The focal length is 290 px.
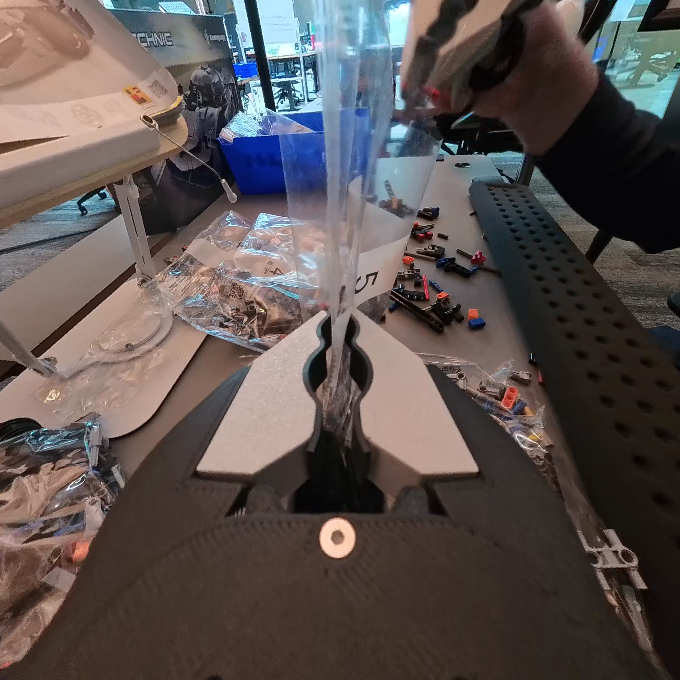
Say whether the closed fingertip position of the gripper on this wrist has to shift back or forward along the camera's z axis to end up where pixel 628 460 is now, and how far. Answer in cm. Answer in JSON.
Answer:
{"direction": "forward", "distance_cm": 2.5}

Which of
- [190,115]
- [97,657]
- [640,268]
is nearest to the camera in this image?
[97,657]

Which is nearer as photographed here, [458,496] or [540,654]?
[540,654]

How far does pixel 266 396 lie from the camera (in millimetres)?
83

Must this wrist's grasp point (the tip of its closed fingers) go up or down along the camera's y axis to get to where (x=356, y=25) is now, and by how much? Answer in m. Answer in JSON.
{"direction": "up", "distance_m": 0.056}

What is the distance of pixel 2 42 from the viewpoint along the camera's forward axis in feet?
0.642

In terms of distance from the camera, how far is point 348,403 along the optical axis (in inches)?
6.95

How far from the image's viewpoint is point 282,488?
6.9 centimetres

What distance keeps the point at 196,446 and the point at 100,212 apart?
3597mm

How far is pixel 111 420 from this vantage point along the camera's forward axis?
0.800 ft

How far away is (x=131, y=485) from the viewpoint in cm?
6.1

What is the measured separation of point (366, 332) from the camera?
0.112 metres

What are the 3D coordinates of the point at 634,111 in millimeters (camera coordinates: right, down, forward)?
(281, -217, 271)

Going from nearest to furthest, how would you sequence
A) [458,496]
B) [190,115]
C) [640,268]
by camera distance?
[458,496], [190,115], [640,268]

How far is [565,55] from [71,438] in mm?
510

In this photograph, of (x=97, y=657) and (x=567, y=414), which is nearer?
(x=97, y=657)

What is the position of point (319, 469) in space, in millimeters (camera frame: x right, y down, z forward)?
(-14, 89, 195)

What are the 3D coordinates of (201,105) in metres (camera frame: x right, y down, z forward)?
(-0.260, -0.442, 0.537)

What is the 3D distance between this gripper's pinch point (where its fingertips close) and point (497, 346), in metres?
0.197

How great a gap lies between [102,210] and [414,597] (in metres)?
3.667

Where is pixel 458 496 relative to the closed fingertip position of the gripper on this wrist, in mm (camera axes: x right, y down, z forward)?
(24, 48, -93)

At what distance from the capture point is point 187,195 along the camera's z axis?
0.522 metres

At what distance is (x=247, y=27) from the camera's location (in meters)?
4.277

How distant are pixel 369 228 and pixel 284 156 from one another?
12.0 cm

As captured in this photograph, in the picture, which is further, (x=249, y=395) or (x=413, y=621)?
(x=249, y=395)

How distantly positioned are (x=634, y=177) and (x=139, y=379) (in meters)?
0.529

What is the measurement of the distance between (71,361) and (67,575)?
0.217 metres
